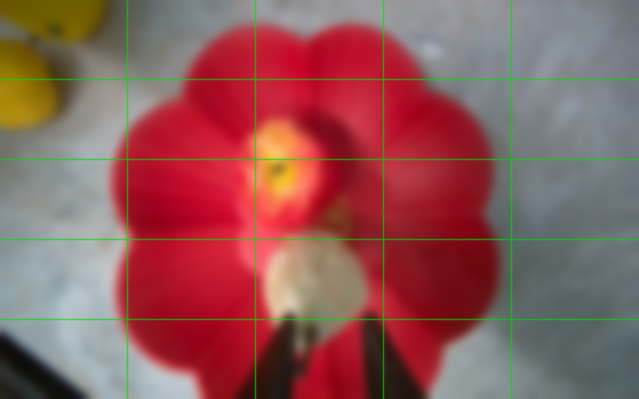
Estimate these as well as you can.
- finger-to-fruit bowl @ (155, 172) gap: 144 mm.
